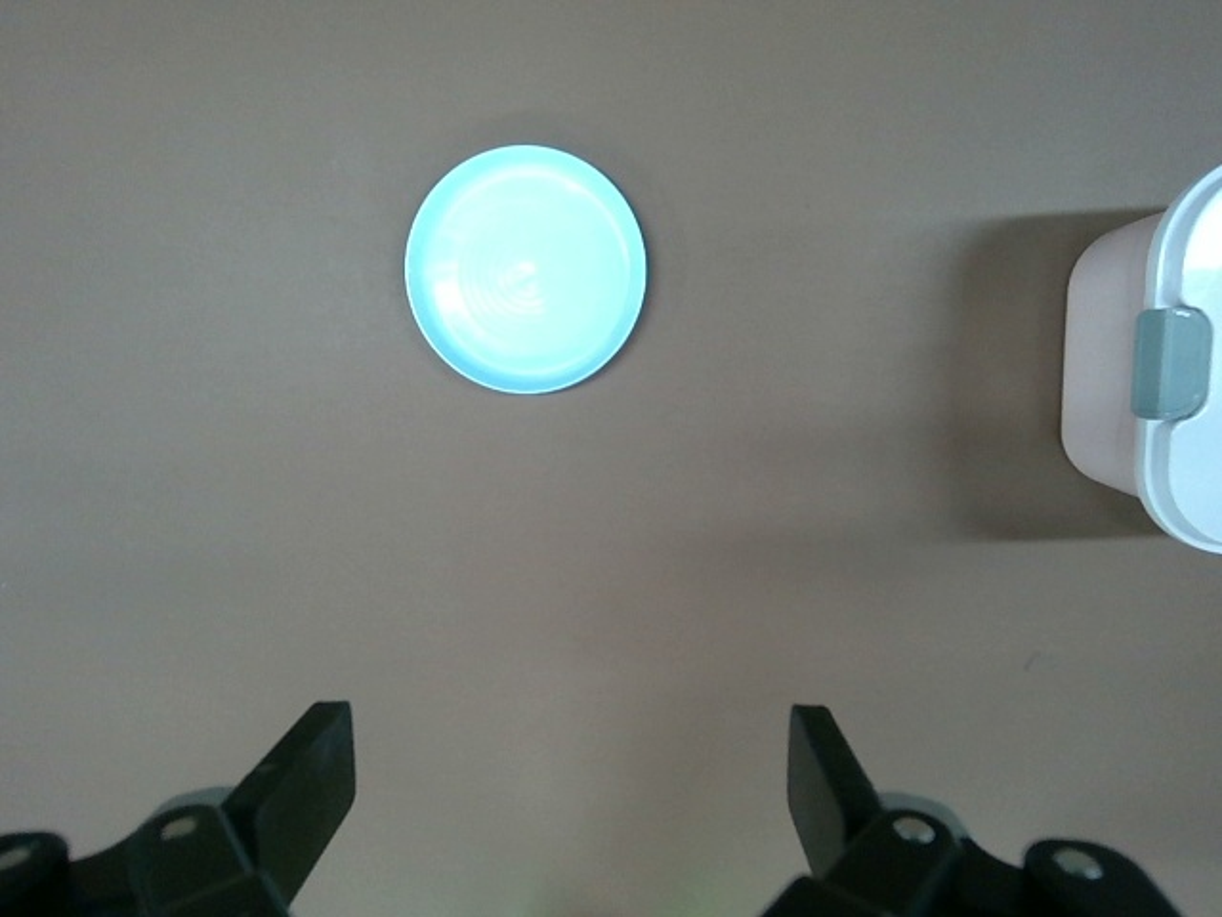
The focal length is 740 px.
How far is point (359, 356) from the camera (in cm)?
59.4
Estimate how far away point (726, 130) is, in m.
0.56
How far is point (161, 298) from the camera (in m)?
0.59
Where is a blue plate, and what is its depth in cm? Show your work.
Pixel: (524, 266)
Edge pixels: (439, 182), (612, 355)
Size in pixels = sqrt((612 - 439)**2 + (355 - 182)**2) = 245 px
Actual size ~ 18.5 cm
Distance = focal length * actual size / size in pixels = 740 * 18.5 / 245 = 55.9 cm
